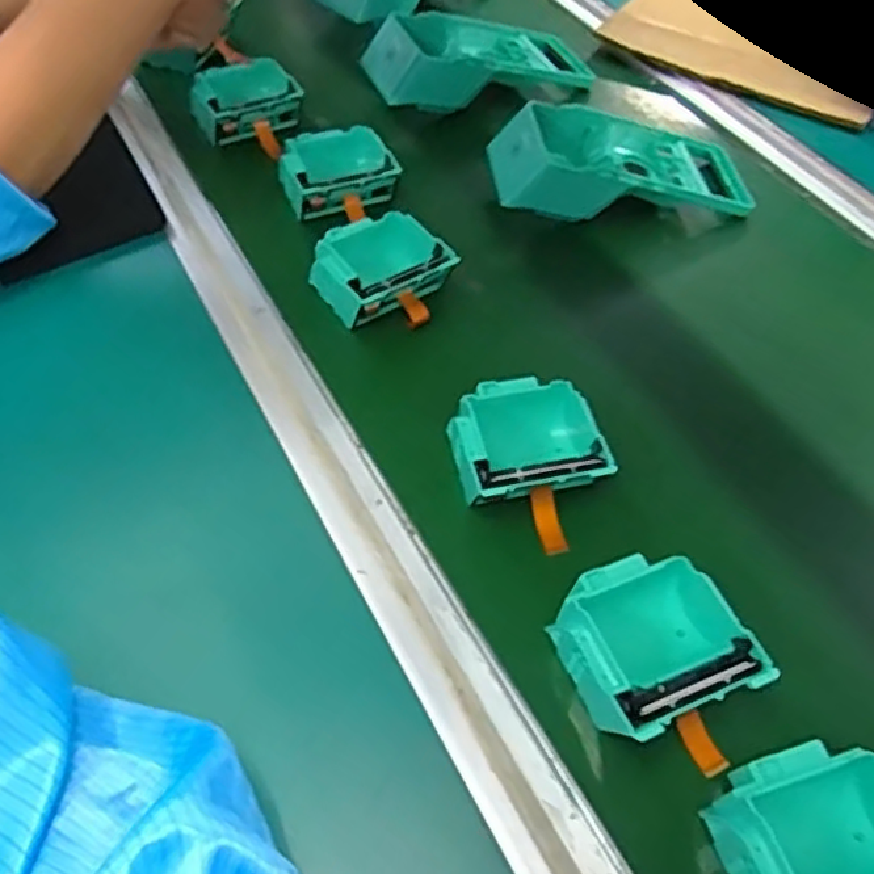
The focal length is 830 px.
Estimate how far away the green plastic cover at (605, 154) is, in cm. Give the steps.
Edges: (487, 156), (741, 176)
Real size ≈ 19.0 cm
Apparent size = √((741 − 487)² + (176 − 156)²) = 255 px
Depth = focal length × real size ÷ apparent size = 830 × 19.0 ÷ 255 = 61.8 cm
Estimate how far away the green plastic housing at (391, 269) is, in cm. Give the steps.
Edges: (319, 296), (443, 240)
Real size ≈ 9.0 cm
Apparent size = √((443 − 319)² + (296 − 240)²) = 136 px
Depth = focal length × real size ÷ apparent size = 830 × 9.0 ÷ 136 = 54.9 cm
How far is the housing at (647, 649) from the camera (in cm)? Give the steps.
Edges: (570, 679), (729, 603)
Real size ≈ 8.3 cm
Apparent size = √((729 − 570)² + (679 − 603)²) = 176 px
Depth = focal length × real size ÷ apparent size = 830 × 8.3 ÷ 176 = 39.1 cm
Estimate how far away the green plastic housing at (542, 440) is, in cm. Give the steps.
Edges: (451, 450), (597, 424)
Real size ≈ 8.1 cm
Apparent size = √((597 − 451)² + (450 − 424)²) = 148 px
Depth = focal length × real size ÷ apparent size = 830 × 8.1 ÷ 148 = 45.4 cm
